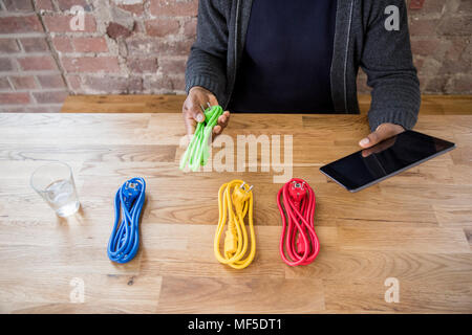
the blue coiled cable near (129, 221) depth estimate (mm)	648
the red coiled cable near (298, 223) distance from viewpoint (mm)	639
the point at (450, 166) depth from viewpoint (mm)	733
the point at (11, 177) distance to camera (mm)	728
